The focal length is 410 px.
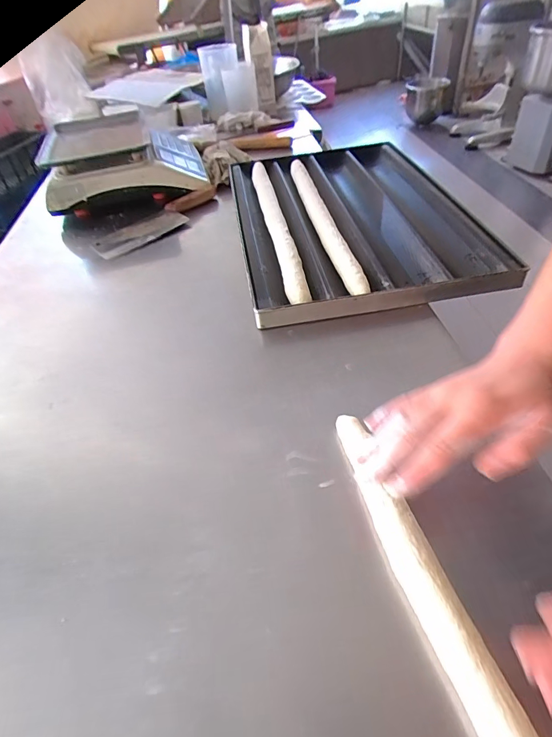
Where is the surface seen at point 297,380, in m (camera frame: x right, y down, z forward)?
(0.027, 0.015, 0.516)

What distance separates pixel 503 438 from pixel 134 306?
1.804ft

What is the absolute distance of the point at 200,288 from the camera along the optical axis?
2.290ft

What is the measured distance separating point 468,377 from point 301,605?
0.787ft

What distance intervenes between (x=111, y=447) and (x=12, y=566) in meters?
0.14

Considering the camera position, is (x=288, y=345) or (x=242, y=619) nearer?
(x=242, y=619)

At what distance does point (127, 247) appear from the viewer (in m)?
0.81

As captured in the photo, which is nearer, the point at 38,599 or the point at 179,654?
the point at 179,654

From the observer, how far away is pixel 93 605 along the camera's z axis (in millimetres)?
353

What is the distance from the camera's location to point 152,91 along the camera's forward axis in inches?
55.72

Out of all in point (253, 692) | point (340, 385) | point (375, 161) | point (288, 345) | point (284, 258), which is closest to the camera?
point (253, 692)

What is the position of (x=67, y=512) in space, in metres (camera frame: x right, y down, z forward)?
(-0.212, 0.146, 0.416)

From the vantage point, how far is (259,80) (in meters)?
1.40

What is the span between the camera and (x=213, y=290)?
2.269 feet

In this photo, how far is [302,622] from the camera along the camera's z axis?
32.9cm

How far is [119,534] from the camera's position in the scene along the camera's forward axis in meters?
0.39

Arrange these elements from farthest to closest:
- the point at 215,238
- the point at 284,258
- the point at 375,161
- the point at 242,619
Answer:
the point at 375,161 > the point at 215,238 > the point at 284,258 > the point at 242,619

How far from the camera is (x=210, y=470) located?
430mm

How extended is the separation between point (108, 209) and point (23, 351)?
46.5cm

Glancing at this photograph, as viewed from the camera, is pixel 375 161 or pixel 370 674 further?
pixel 375 161

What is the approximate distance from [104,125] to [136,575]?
3.630ft

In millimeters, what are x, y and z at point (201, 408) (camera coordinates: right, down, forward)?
(-89, 48, 492)
